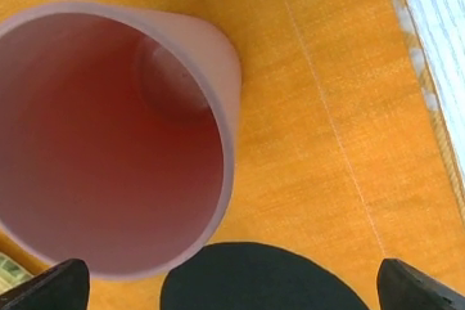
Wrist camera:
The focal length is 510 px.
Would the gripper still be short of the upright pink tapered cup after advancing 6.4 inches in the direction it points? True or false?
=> false
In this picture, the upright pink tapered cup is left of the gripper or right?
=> left
